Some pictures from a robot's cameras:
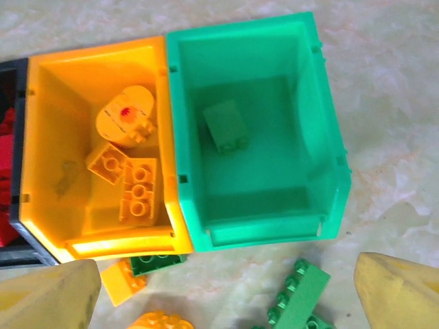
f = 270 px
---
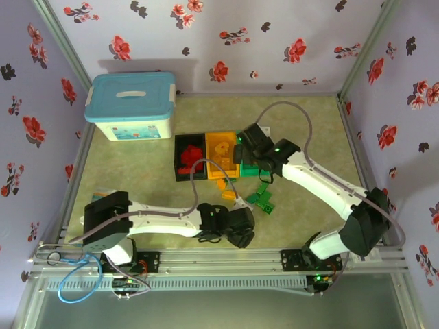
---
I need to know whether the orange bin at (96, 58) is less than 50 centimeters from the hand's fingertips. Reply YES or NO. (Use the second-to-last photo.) YES.
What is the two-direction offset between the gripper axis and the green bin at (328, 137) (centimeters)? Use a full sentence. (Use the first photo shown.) The alignment correction needed for the green bin at (328, 137) in the gripper's frame is 7.5 centimeters right and 1.0 centimeters up.
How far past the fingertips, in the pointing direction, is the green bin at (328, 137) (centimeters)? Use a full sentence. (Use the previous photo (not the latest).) Looking down the gripper's axis, the fingertips are behind the green bin at (328, 137) by 11.3 centimeters.
